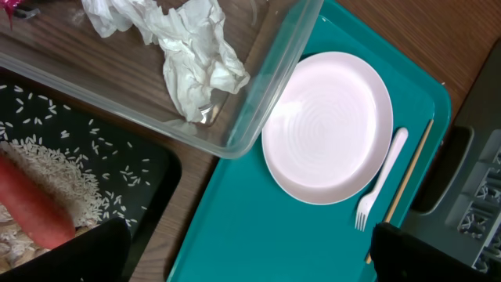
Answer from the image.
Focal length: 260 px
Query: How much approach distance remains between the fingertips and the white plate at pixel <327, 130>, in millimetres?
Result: 230 millimetres
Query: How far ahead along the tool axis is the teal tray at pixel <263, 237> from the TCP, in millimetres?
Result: 169 millimetres
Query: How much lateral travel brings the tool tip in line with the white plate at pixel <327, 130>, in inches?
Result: 3.9 inches right
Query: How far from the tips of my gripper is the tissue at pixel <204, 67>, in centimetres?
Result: 20.1 centimetres
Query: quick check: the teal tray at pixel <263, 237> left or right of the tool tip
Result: right
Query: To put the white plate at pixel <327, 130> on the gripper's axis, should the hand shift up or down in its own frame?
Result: down
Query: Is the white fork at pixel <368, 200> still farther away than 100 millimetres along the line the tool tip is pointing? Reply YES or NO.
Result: YES
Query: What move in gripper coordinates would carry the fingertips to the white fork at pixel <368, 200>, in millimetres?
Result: 168 millimetres right, 164 millimetres down, 219 millimetres forward
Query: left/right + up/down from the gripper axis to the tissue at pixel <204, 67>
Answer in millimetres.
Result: 47 millimetres left, 26 millimetres up
